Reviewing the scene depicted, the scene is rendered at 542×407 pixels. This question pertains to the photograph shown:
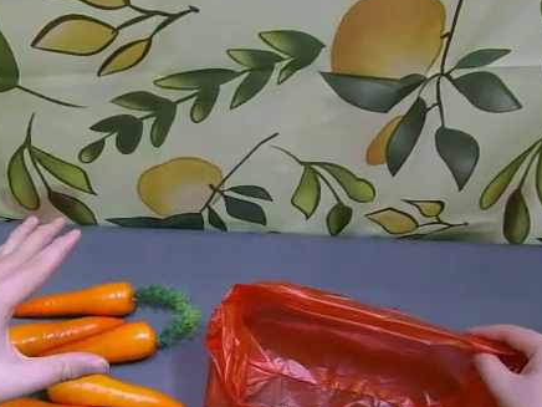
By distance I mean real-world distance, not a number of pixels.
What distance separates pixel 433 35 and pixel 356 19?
72 millimetres

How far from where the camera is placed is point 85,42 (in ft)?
1.73

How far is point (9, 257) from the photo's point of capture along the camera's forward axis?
433 millimetres

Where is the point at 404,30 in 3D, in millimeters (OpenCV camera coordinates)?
(117, -170, 556)

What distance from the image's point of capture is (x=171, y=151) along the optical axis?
0.67 meters

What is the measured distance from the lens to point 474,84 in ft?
2.10

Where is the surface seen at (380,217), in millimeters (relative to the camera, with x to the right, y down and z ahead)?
(147, 23, 809)

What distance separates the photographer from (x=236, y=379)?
528mm

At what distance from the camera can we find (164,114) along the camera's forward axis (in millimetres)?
622

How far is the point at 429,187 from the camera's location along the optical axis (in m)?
0.76

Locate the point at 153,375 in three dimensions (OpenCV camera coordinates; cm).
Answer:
(-12.9, 21.0, 60.8)

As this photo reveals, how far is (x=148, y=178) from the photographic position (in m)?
0.71

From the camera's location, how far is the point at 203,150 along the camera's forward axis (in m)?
0.68
